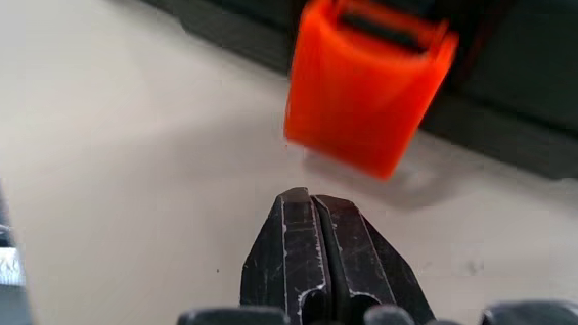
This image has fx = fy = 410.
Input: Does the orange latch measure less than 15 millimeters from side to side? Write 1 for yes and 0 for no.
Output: 0
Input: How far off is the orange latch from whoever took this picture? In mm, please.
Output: It's roughly 73 millimeters from the lens.
